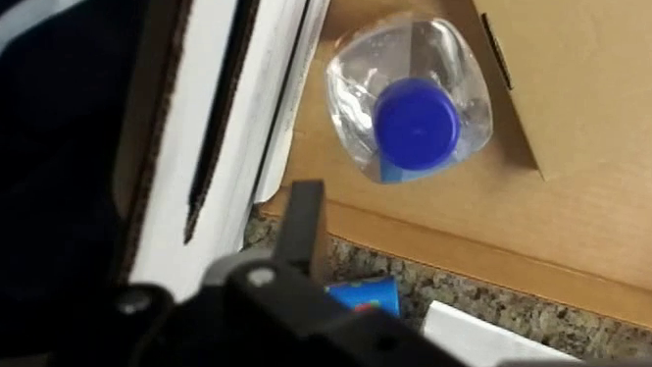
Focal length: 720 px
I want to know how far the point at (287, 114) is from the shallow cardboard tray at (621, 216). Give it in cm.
~21 cm
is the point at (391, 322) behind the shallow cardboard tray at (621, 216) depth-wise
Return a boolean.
False
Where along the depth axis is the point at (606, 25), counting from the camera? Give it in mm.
Somewhere near 367 mm.
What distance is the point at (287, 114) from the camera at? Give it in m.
Close to 0.40 m.
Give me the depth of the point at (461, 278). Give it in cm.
Roughly 45 cm from the viewpoint.
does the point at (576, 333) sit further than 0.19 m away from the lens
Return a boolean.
True
